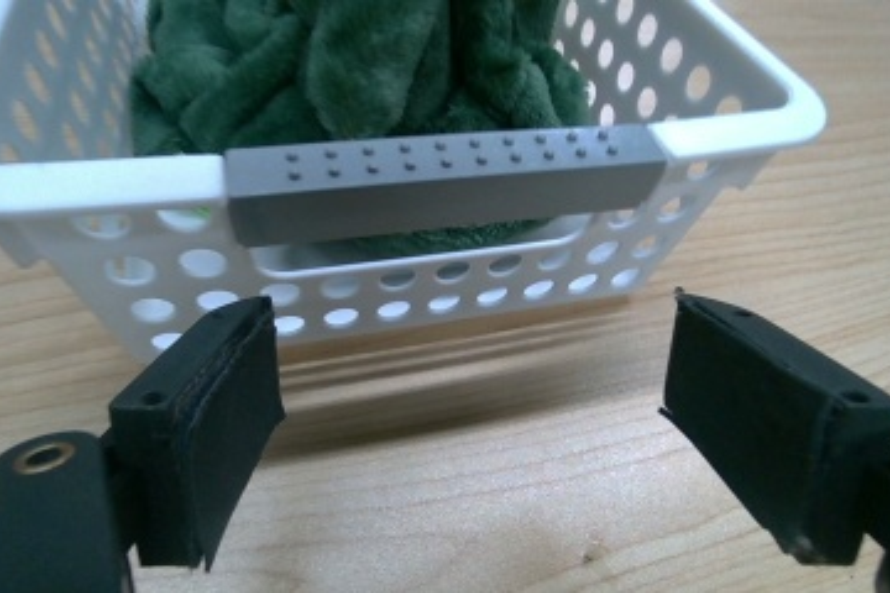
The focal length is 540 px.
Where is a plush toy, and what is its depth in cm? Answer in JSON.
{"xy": [265, 72], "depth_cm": 14.8}
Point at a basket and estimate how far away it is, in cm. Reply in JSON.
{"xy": [171, 235], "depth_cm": 10.1}
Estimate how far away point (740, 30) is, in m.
0.134
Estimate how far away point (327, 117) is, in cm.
12.3
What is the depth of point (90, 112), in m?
0.144
